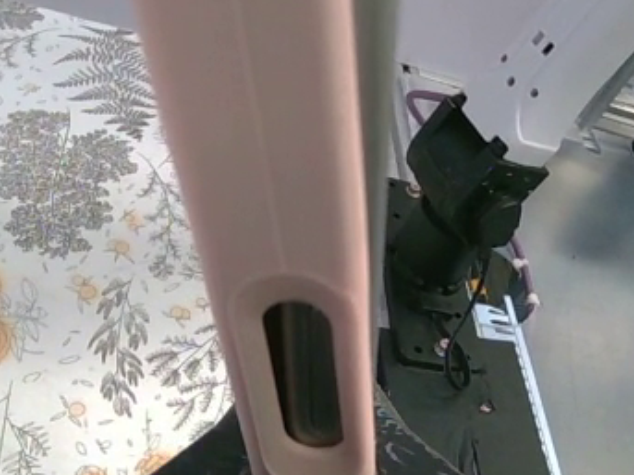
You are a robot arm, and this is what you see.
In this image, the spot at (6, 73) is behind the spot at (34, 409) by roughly 19.2 centimetres.
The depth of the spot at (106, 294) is 48.3 centimetres.
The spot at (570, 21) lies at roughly 43.0 centimetres from the camera.
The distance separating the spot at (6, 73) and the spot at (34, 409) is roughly 31.6 centimetres.
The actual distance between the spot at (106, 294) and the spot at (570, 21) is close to 33.8 centimetres.
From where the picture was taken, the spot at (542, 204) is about 72.4 centimetres away.
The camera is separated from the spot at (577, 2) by 42.8 centimetres.
